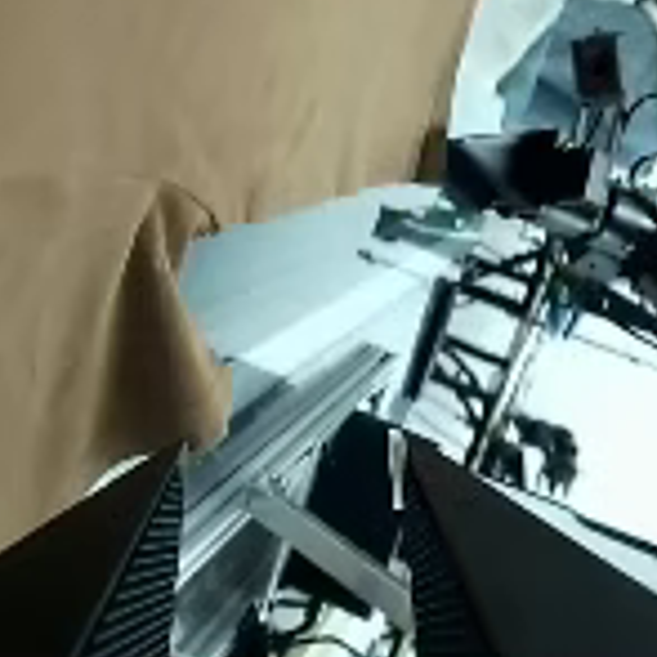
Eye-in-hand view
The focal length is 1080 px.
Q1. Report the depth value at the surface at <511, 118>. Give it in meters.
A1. The depth is 1.149 meters.

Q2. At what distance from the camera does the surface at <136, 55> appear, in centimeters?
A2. The camera is 32.5 centimeters from the surface at <136, 55>.

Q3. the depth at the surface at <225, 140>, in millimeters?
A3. About 418 millimeters from the camera.

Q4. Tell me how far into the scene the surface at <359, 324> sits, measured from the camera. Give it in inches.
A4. I'd estimate 31.9 inches.

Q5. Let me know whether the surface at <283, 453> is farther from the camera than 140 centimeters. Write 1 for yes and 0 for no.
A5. 0

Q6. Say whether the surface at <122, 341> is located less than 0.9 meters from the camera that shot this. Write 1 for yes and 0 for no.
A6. 1

